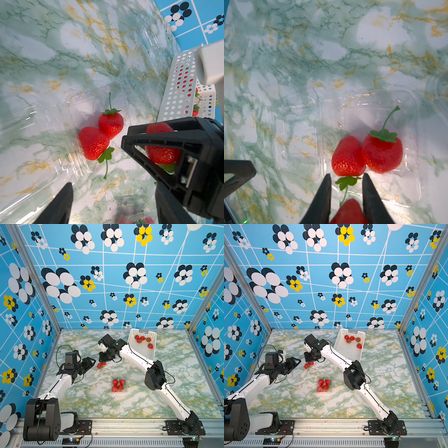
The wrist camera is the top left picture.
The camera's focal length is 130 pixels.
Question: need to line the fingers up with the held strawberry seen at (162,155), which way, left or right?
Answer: Right.

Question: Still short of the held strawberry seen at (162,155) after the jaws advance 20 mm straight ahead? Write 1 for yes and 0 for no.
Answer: 1

